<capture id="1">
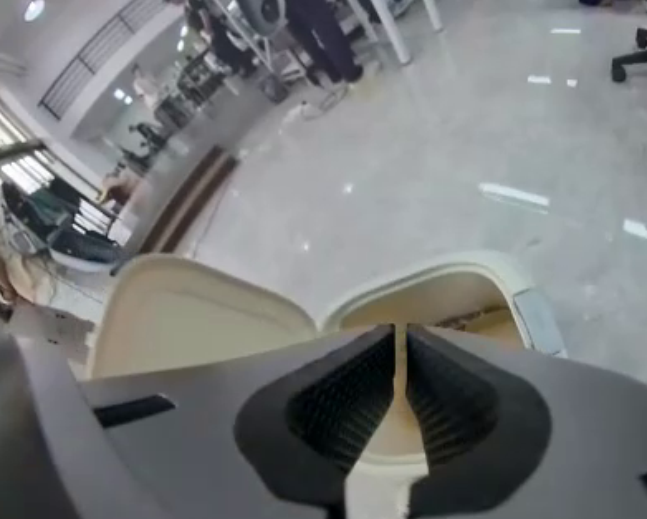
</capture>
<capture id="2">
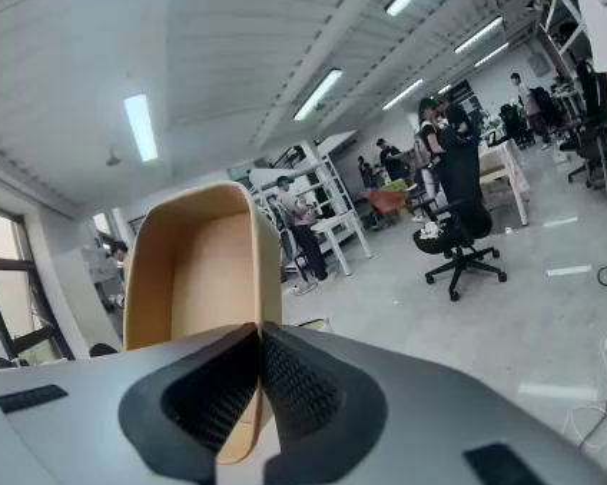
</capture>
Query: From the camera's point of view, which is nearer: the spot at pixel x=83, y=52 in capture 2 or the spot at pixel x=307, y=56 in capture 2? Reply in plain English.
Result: The spot at pixel x=83, y=52 in capture 2, by the look of it.
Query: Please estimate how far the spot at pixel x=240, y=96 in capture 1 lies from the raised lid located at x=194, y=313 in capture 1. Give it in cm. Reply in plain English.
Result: About 290.9 cm, straight-line.
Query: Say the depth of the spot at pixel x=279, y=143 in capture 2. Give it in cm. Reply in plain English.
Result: Somewhere near 439.3 cm.
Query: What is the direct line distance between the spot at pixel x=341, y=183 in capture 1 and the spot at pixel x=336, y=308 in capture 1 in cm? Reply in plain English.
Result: About 85.1 cm, straight-line.
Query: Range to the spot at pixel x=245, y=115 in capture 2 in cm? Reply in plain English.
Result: Looks like 298.3 cm.
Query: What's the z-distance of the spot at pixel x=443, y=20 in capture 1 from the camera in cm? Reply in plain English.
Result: Maybe 123.6 cm.
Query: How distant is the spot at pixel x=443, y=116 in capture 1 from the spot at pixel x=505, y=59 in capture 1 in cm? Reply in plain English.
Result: About 50.7 cm apart.
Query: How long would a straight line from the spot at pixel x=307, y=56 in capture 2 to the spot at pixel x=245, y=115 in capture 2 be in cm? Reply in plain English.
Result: My estimate is 130.9 cm.
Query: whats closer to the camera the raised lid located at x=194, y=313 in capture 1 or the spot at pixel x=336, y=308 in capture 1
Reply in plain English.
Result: The nearer one is the raised lid located at x=194, y=313 in capture 1.
